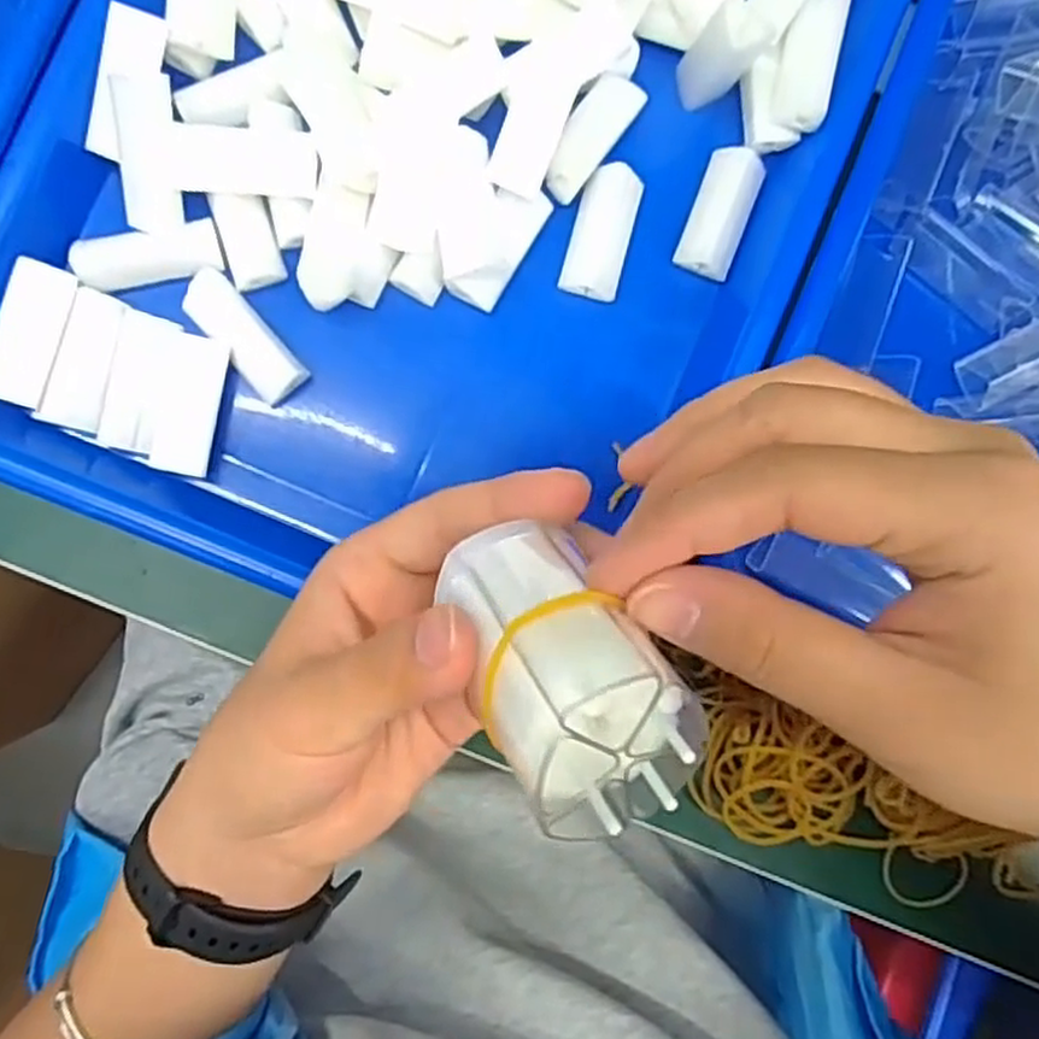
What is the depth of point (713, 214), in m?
0.314
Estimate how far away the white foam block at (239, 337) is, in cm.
29.1
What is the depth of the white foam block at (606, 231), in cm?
31.0
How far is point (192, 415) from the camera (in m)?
0.281
